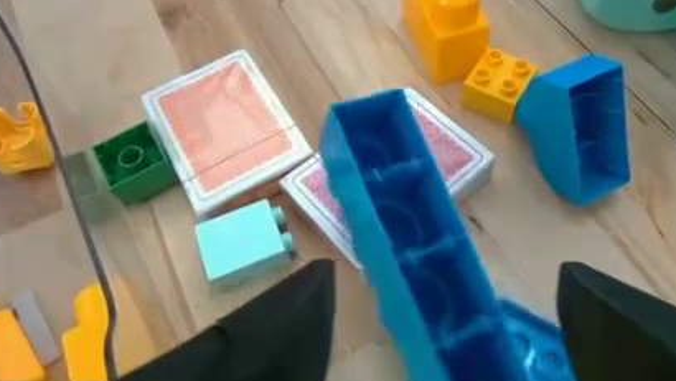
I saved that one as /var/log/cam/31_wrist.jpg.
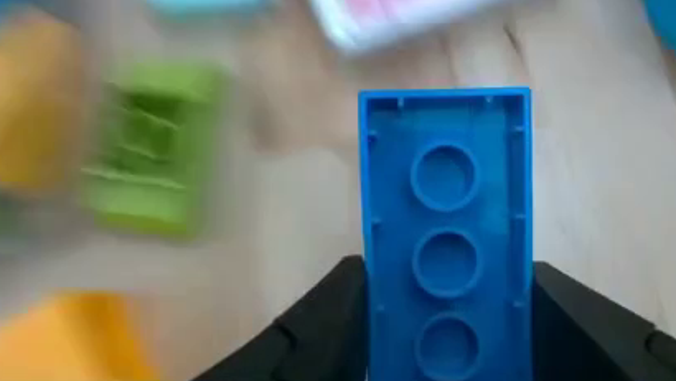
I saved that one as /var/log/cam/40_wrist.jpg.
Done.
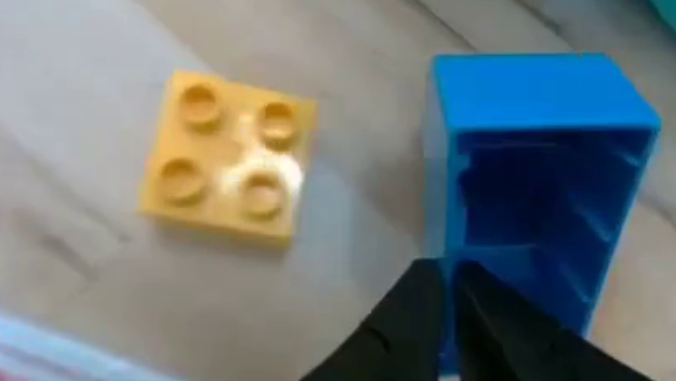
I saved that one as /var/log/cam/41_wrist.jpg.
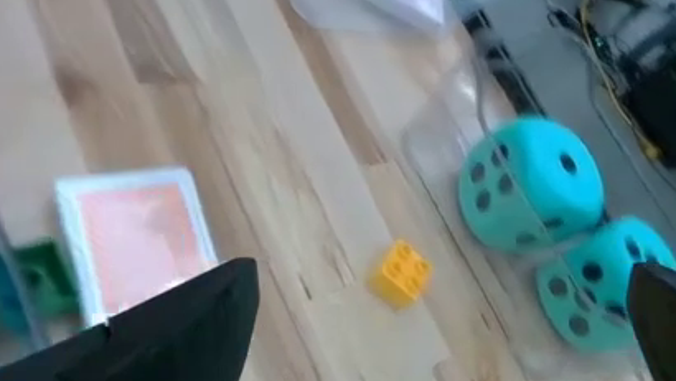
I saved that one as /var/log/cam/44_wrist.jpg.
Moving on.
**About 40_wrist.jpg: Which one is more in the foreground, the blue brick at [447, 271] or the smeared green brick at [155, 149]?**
The blue brick

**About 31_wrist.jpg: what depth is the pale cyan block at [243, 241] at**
26.1cm

